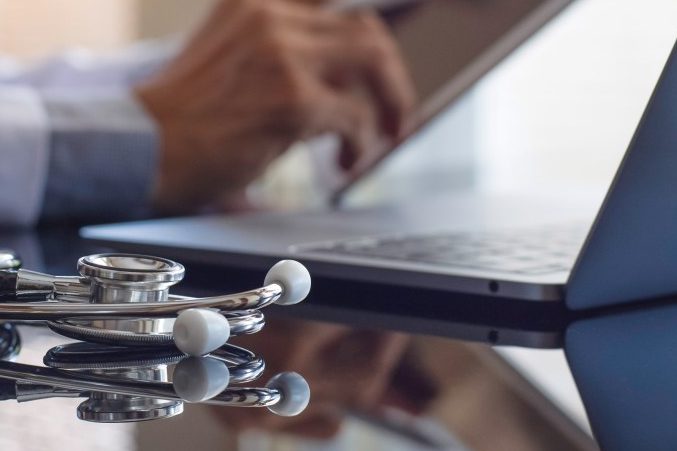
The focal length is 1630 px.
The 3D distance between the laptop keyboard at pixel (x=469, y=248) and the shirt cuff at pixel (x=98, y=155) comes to 0.296 metres.
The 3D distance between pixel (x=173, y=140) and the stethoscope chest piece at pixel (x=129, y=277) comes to 0.442 metres.
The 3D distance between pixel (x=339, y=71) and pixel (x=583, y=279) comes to 0.428 metres.
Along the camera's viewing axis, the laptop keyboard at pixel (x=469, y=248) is 0.710 metres out.
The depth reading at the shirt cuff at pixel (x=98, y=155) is 0.945 metres.
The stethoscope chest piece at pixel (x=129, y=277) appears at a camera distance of 0.546 metres.
